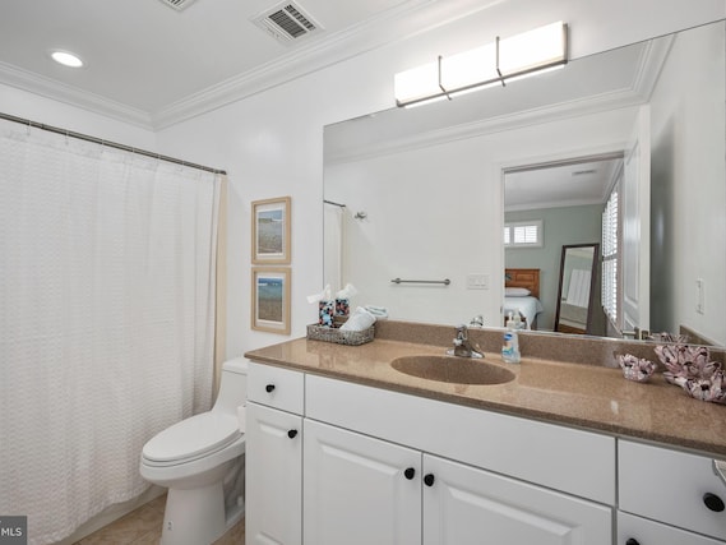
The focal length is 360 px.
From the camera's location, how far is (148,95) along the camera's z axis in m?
2.33

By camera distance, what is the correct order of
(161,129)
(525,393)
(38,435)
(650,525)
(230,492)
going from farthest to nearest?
(161,129)
(230,492)
(38,435)
(525,393)
(650,525)

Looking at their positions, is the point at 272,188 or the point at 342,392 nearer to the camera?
the point at 342,392

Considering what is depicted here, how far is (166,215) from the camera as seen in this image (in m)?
1.98

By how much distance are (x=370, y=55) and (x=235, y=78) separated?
0.90 meters

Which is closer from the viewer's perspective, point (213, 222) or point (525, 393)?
point (525, 393)

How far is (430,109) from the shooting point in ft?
5.45

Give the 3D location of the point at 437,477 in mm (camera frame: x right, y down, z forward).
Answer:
(214, 600, 1067)

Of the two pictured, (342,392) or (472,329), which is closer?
(342,392)

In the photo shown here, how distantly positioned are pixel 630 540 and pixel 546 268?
2.98ft

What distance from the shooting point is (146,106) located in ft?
8.17

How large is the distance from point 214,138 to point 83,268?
1.17 meters

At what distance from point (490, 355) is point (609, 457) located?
2.10 feet

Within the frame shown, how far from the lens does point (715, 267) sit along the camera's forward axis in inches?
46.1

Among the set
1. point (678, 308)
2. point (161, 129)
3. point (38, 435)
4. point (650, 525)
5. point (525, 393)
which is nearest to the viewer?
point (650, 525)

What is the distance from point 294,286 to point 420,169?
36.3 inches

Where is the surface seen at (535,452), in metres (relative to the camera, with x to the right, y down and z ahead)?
(0.44, 0.46, 0.95)

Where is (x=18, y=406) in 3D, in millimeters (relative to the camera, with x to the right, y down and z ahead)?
(-1457, 566, 1463)

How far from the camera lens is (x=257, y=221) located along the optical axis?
216 cm

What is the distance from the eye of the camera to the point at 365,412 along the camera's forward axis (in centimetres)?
120

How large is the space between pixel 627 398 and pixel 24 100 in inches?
128

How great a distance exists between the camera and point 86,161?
166 centimetres

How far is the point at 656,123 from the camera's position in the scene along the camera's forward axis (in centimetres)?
132
